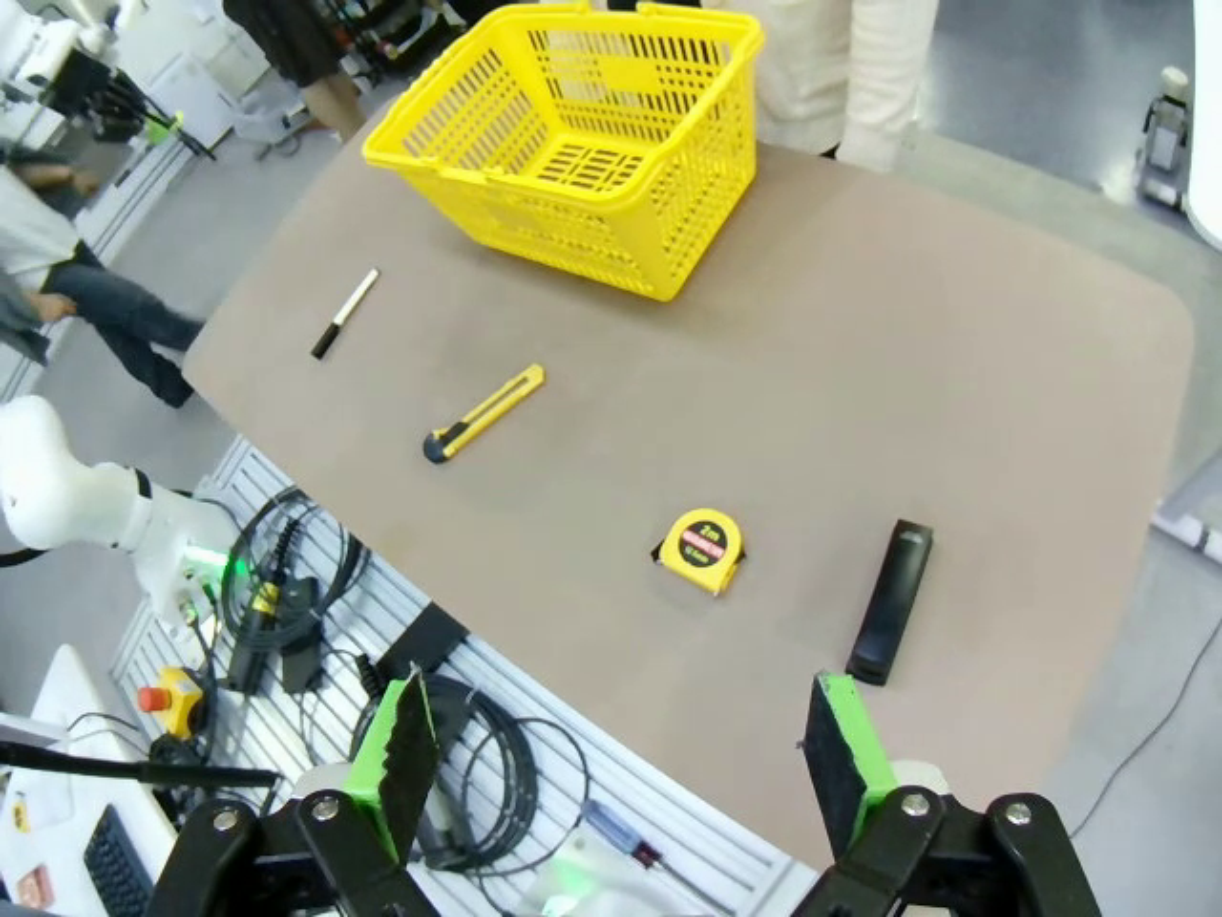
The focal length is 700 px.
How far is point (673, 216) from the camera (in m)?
0.563
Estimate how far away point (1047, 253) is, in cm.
54.7
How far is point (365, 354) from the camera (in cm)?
78.0
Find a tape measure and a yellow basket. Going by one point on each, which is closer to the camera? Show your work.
Tape measure: pixel (701, 549), depth ≈ 53.5 cm
Yellow basket: pixel (583, 138), depth ≈ 78.1 cm
Compare the depths: 53.5 < 78.1
Answer: tape measure
